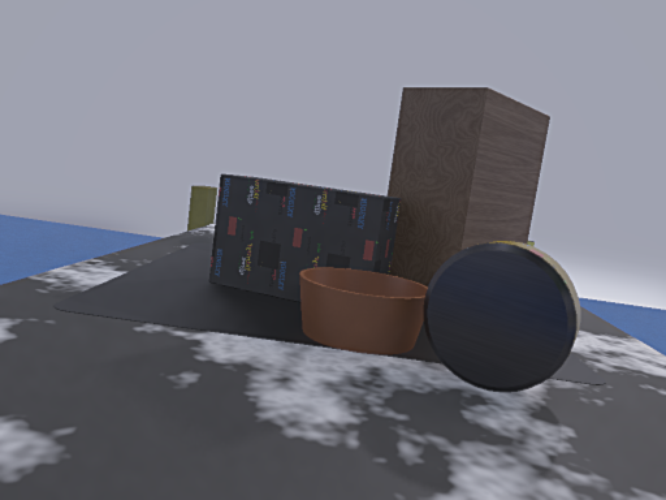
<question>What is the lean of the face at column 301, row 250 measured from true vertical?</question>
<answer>0°</answer>
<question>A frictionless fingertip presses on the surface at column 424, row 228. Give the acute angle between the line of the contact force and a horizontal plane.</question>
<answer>0°</answer>
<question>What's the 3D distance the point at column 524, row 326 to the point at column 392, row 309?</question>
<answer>8.2 cm</answer>
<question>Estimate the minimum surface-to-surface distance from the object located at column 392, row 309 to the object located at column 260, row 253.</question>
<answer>1.1 cm</answer>
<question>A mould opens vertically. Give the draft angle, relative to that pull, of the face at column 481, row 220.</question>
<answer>0°</answer>
